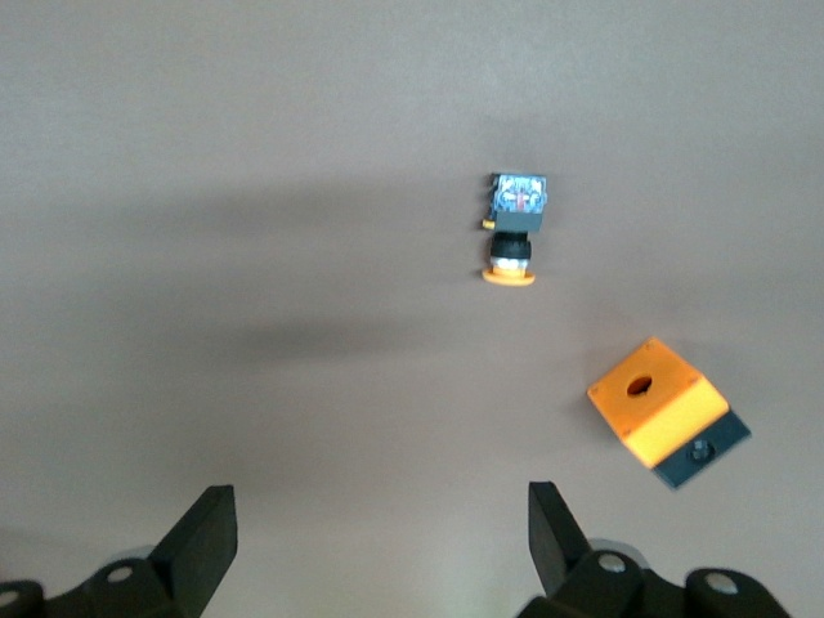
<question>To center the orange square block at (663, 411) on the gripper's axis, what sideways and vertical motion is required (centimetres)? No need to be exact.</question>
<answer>right: 18 centimetres, down: 3 centimetres</answer>
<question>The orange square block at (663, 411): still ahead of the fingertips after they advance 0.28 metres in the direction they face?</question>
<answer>no</answer>
